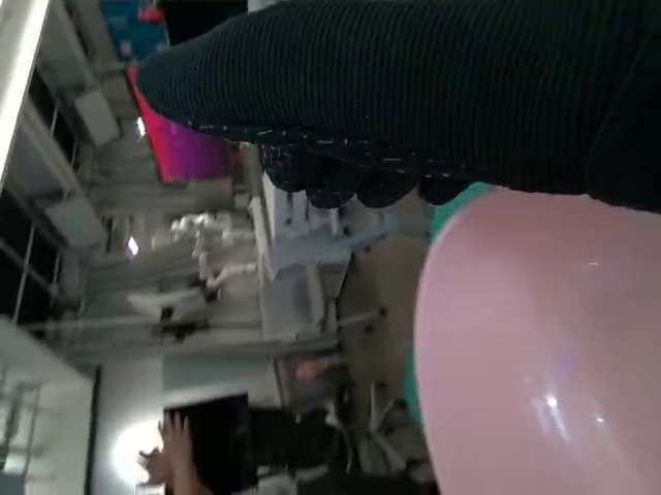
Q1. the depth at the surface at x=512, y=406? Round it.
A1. 22 centimeters

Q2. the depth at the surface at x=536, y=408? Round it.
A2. 21 centimeters

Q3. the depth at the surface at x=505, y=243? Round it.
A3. 20 centimeters

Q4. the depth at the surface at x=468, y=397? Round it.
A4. 23 centimeters

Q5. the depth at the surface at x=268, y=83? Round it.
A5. 6 centimeters

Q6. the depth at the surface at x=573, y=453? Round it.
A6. 19 centimeters

